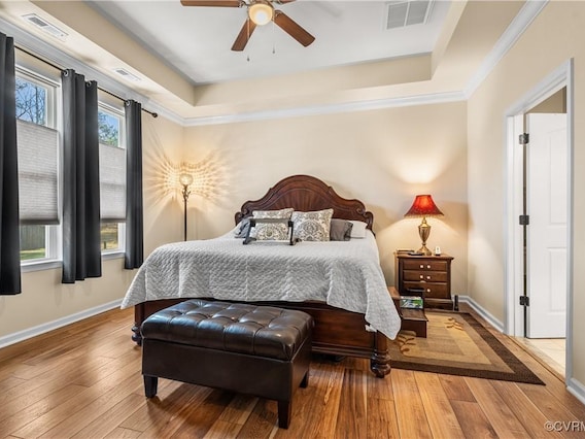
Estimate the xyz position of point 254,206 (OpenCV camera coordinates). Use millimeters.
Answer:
(-567, -191, 4557)

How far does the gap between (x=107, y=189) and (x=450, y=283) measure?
4181 millimetres

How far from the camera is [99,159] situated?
3.30m

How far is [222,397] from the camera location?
1.85 m

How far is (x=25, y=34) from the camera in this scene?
8.35ft

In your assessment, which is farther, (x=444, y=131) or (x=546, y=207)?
(x=444, y=131)

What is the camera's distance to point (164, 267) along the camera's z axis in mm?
2528

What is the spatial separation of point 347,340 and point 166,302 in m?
1.50

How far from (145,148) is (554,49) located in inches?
169

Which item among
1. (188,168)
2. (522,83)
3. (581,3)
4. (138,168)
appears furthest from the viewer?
(188,168)

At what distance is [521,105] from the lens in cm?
265

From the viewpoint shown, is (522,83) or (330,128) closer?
(522,83)

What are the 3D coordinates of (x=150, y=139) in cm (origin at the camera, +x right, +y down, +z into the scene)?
(-199, -112, 425)

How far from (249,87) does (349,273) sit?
317cm

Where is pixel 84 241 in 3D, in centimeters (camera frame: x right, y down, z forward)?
(-212, 23, 306)

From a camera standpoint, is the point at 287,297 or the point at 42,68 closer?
the point at 287,297

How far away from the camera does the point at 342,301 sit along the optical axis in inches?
84.5

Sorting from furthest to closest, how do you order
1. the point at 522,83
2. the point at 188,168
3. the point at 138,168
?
1. the point at 188,168
2. the point at 138,168
3. the point at 522,83

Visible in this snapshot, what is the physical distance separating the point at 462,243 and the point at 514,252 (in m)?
1.24

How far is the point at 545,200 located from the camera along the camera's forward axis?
277cm

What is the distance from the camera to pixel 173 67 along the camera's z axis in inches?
153

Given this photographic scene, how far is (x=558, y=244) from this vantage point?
9.02 feet

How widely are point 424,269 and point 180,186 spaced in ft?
12.3
